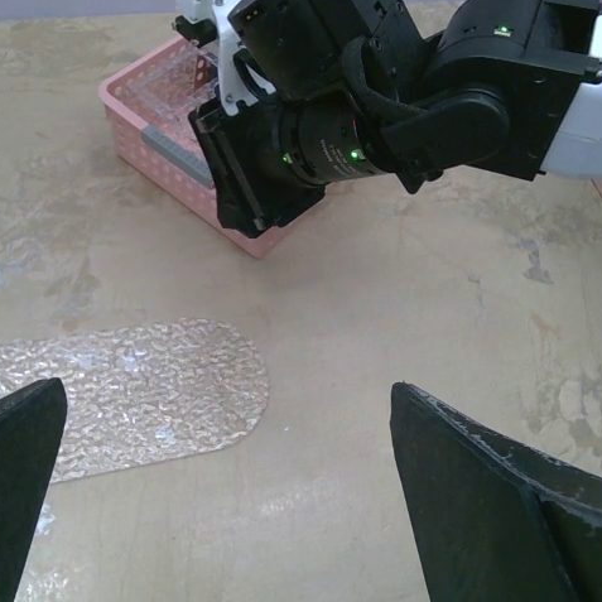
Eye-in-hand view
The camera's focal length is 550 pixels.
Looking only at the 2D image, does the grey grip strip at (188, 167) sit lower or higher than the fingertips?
Higher.
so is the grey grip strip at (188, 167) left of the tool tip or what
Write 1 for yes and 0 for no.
1
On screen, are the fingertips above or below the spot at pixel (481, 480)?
Above.
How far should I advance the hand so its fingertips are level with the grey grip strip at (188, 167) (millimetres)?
316 mm.
